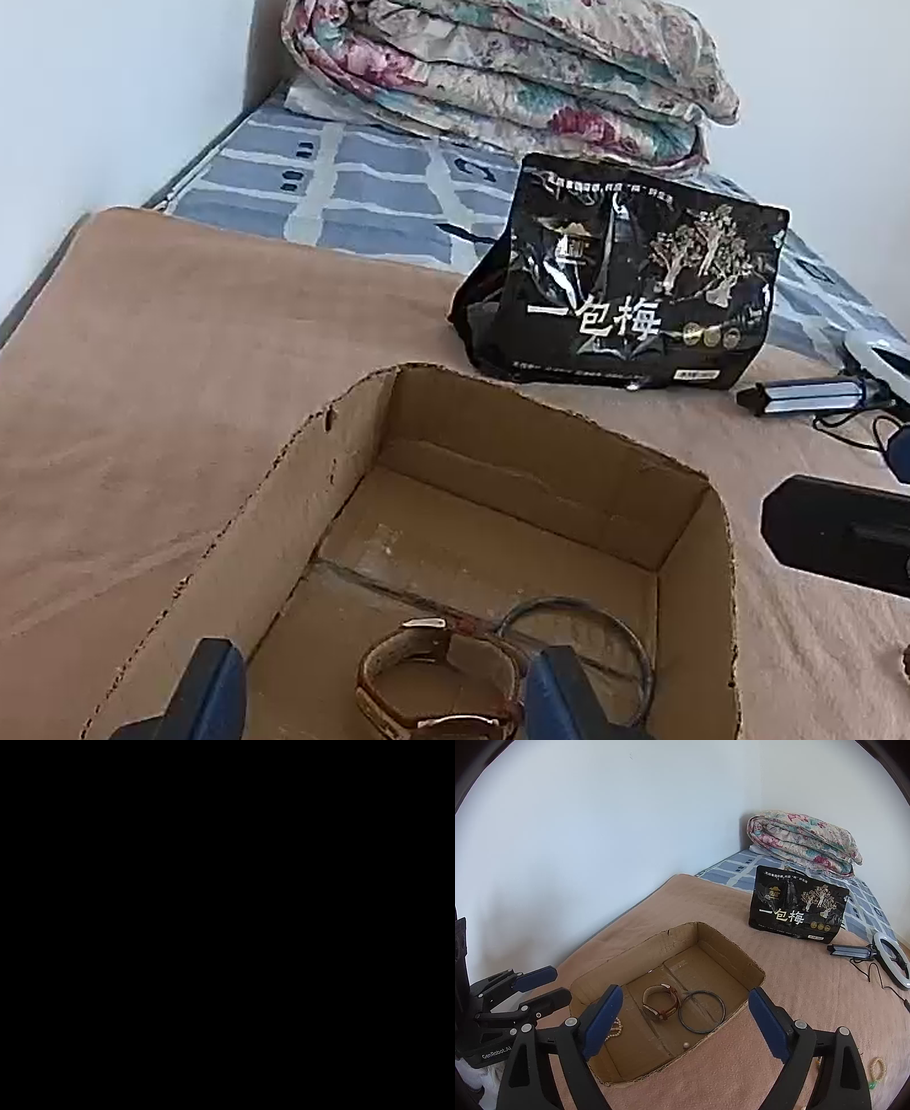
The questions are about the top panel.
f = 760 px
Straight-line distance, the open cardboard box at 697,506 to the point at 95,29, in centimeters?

50.6 cm

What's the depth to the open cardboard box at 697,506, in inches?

13.4 in

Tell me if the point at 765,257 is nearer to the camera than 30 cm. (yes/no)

No

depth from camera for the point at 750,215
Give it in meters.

0.523 m

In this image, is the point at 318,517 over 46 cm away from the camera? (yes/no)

No

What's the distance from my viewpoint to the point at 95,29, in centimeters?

47.3 cm

